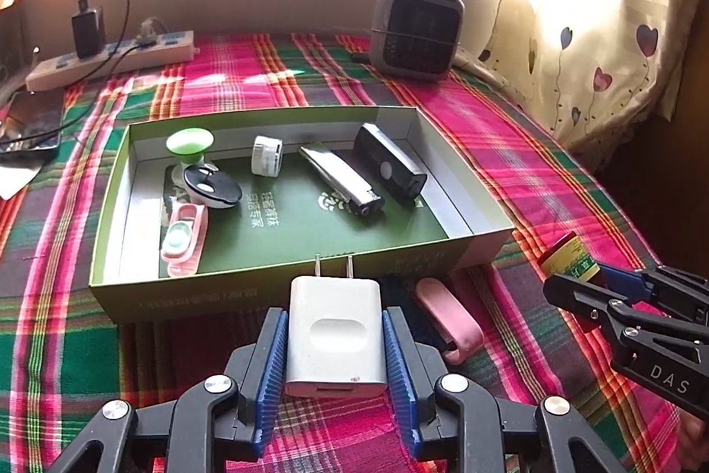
> From the camera's spot, on which side of the power strip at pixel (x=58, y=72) should I tell someone to look for the charger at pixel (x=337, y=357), left or right?
Right
> If a point cloud filter discards everything nearer than a cutoff distance, which of the power strip or the charger could survive while the other is cut?
The power strip
> For an observer way out past the power strip and the charger, facing the camera, which would be the foreground object, the charger or the power strip?
The power strip
> An arm moving in from the image's left side grabs the first object it reaches horizontally. Which is it, the power strip or the charger?
The power strip
> Treated as a south-up map, would the power strip lie to the north of the charger?
No
